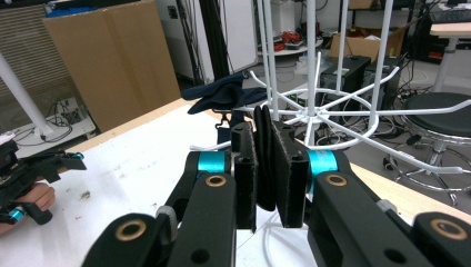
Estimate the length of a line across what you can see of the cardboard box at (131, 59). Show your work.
Actual size ≈ 73.2 cm
Opposite edges: (71, 76), (167, 49)
Apparent size = √((167 − 71)² + (76 − 49)²) = 100 px
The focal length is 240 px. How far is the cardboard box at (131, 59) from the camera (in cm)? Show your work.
Distance from the camera = focal length × actual size ÷ apparent size = 240 × 73.2 ÷ 100 = 175.7 cm
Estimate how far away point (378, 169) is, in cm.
135.1
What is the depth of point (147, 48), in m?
1.910
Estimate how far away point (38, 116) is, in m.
1.898
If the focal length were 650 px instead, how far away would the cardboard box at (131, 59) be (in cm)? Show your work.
Distance from the camera = focal length × actual size ÷ apparent size = 650 × 73.2 ÷ 100 = 475.8 cm
